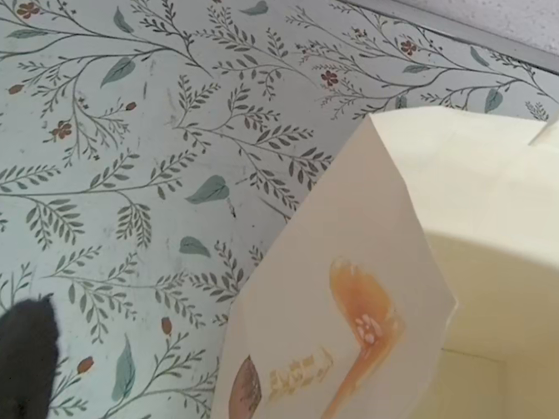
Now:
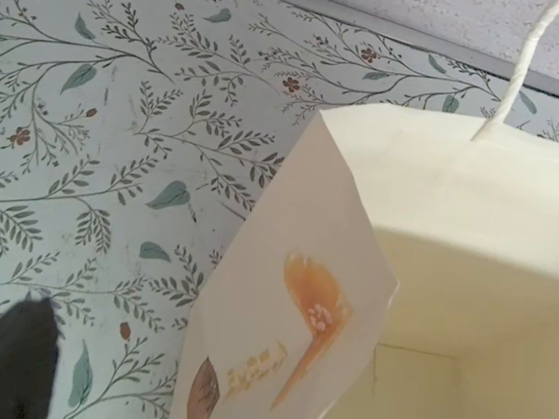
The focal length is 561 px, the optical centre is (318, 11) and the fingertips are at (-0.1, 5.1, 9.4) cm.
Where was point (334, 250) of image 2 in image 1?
[384, 260]
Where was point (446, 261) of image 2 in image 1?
[496, 267]
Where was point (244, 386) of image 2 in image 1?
[287, 390]
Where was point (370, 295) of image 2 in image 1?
[424, 311]
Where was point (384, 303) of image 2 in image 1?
[442, 322]
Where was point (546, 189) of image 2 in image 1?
out of view
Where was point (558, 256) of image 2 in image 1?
out of view
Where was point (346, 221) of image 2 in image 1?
[398, 230]
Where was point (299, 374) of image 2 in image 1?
[349, 387]
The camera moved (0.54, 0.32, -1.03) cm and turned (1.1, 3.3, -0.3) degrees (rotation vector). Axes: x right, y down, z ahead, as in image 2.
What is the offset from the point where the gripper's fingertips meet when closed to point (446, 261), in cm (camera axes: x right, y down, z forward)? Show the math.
Same point in image 1: (496, 267)
Lens distortion: small
Corrected for the turn = (496, 267) rotated by (-1.1, -3.3, 0.3) degrees = (461, 277)
Shift in y = 277 − 261 = 16 px
Pixels from centre = 277 − 11 = 266 px
Depth = (focal length × move down − pixels from centre × move ahead) ÷ shift = (561 × 0.32 − 266 × (-1.03)) ÷ 16 = (179.52 − (-273.98)) ÷ 16 = 453.5 ÷ 16 = 28.3 cm
Right of the camera ≈ 6.5 cm
Down from the camera ≈ 11.9 cm
Offset = (right, down, depth) − fingertips = (6.5, 11.9, 28.3) − (-0.1, 5.1, 9.4) = (6.6, 6.8, 18.9) cm
Between the fingers? no
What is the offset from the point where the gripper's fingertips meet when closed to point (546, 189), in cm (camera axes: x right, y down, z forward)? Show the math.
Same point in image 1: out of view, so can't triangulate
Depth ≈ 23.7 cm
Right of the camera ≈ 9.7 cm
Down from the camera ≈ 7.1 cm
Offset = (right, down, depth) − fingertips = (9.7, 7.1, 23.7) − (-0.1, 5.1, 9.4) = (9.8, 2.0, 14.3) cm
Between the fingers? no
